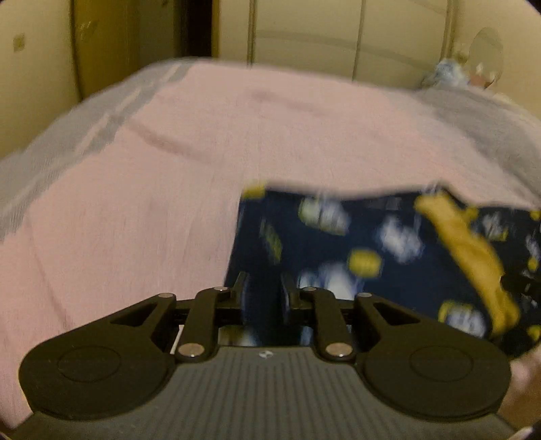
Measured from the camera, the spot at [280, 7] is 146 cm away.
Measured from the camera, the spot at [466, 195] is 41 cm away.
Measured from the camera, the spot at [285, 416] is 4 cm away.
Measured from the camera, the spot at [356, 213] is 26 cm away.
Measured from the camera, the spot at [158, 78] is 82 cm away.
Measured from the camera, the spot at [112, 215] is 28 cm away.
